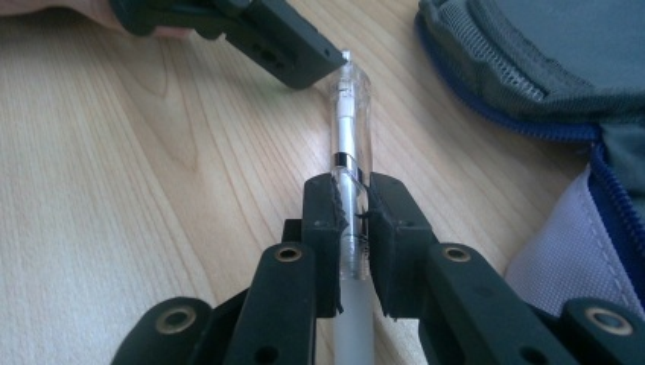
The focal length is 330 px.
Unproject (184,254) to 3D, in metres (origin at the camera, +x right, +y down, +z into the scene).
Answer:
(-0.045, 0.024, 0.107)

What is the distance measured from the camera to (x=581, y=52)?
11.2 centimetres

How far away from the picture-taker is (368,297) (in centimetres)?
8.5

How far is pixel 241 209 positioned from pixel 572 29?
5.45 inches

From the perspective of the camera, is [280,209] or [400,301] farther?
[280,209]

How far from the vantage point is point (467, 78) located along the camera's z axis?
0.11m

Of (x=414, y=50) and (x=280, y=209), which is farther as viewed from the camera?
(x=414, y=50)

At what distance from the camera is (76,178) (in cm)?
11.9

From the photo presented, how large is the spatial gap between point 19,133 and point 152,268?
8.2 centimetres

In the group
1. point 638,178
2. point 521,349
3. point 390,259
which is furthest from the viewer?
point 638,178

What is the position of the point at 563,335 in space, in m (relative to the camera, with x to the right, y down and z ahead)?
(0.040, 0.025, 0.054)

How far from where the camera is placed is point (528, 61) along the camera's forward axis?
10.8 centimetres

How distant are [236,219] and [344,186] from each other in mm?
42

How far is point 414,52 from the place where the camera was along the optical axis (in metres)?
0.15

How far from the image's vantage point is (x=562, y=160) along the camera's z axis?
0.410 feet

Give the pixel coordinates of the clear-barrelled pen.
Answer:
(350, 163)

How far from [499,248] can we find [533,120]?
0.139 ft

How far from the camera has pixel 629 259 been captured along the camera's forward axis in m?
0.08
